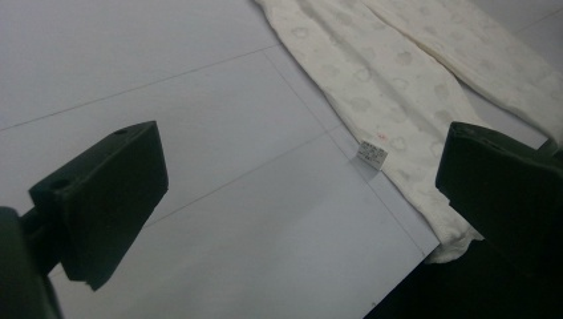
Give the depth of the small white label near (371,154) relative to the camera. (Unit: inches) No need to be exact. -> 8 inches
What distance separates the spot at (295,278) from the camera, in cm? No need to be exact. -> 16 centimetres
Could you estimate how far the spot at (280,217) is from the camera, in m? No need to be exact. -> 0.18 metres
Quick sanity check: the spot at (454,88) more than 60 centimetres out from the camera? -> No
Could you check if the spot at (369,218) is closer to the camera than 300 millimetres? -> Yes
